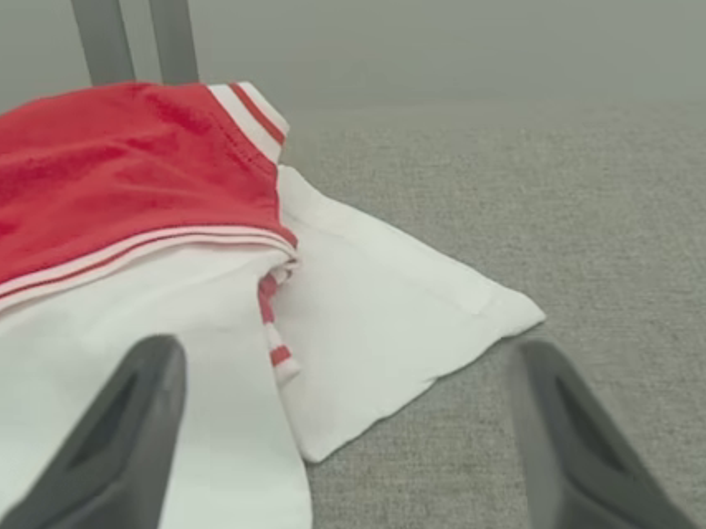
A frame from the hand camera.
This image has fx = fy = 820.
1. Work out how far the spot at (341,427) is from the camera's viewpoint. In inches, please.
8.9 inches
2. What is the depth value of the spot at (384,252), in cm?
28.9 centimeters
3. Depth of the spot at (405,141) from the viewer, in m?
0.384 meters
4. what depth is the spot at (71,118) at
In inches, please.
11.0 inches
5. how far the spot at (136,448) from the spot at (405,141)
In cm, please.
31.0 centimeters
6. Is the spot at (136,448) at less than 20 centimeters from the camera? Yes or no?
yes
